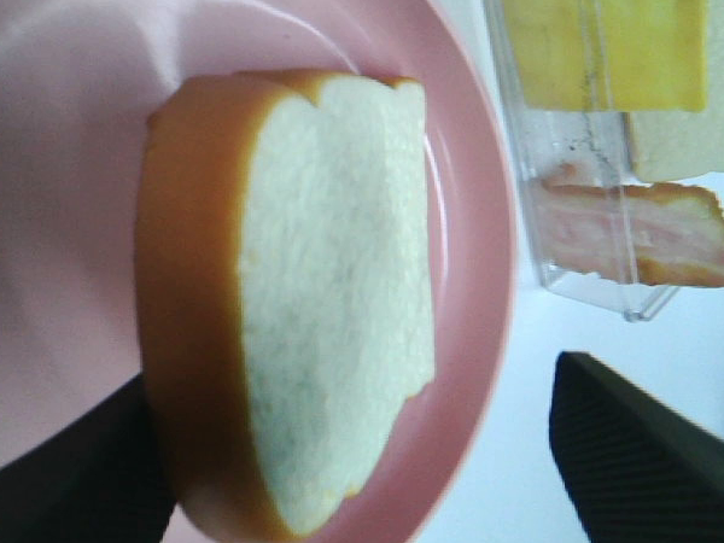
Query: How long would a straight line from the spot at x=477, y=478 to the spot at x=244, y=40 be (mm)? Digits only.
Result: 217
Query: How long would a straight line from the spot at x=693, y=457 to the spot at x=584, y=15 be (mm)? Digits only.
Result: 190
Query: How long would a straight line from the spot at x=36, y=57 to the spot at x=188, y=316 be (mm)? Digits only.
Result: 97
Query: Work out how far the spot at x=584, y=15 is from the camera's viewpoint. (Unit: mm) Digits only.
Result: 221
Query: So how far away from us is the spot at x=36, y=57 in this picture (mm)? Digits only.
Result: 140
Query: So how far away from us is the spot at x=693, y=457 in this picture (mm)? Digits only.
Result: 80
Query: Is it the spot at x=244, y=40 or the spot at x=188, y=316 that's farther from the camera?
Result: spot at x=244, y=40
